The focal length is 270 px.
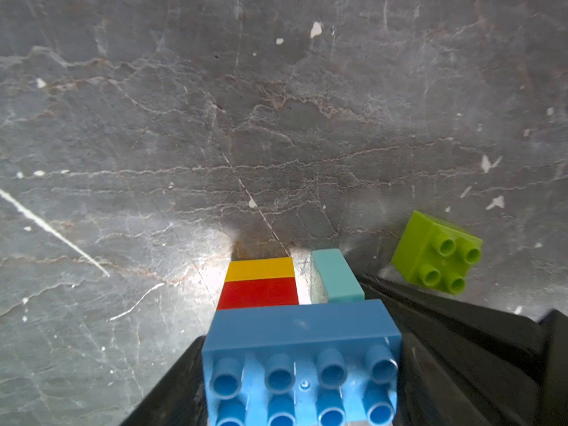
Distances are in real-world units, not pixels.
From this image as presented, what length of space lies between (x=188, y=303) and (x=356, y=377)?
3.81 inches

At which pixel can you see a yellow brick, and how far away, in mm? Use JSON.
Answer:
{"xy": [259, 267], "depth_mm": 128}

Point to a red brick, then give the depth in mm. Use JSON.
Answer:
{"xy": [259, 293], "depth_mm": 111}

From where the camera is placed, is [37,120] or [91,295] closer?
[37,120]

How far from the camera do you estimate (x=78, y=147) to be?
11.9 cm

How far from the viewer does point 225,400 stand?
8.0cm

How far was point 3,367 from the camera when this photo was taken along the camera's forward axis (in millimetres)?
148

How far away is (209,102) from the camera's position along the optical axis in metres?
0.117

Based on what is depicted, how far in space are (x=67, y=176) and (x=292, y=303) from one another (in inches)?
4.26

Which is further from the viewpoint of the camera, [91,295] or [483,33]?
[91,295]

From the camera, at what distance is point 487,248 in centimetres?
15.3

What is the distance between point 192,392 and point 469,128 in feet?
0.517

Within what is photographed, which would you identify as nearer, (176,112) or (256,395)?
(256,395)

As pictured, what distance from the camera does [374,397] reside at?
79 millimetres

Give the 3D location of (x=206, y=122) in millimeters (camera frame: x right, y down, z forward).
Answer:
(-34, -38, 119)

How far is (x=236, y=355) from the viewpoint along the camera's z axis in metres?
0.079

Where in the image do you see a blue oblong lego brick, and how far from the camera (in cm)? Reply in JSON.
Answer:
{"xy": [301, 346], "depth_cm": 7.9}

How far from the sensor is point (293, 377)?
0.077m

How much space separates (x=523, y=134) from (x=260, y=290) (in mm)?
156

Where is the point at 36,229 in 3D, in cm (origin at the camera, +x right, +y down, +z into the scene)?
(-10.9, 0.7, 12.8)
